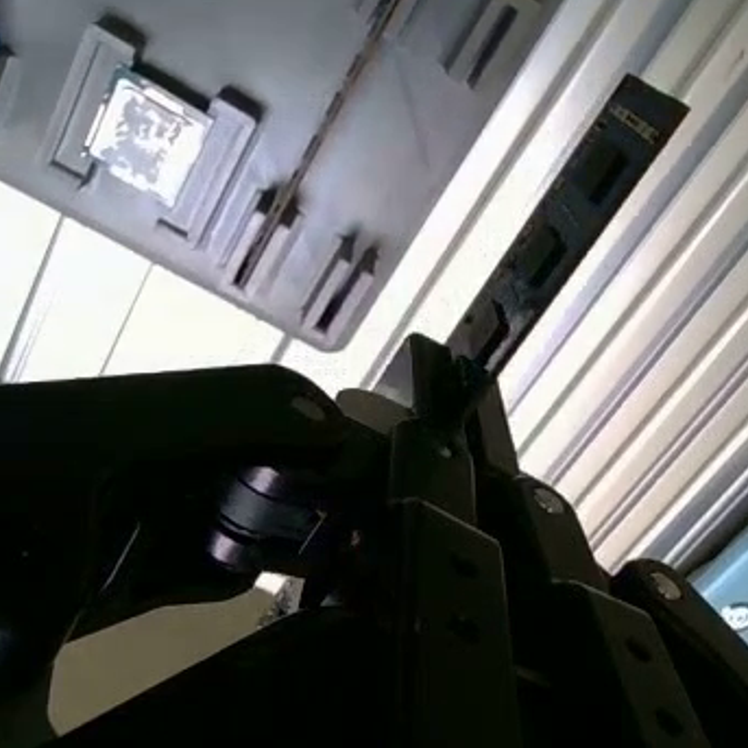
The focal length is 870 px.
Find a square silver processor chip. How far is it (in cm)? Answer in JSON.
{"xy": [147, 136], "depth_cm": 30.9}
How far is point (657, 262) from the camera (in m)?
0.354
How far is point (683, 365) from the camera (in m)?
0.376
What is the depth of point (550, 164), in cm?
33.4
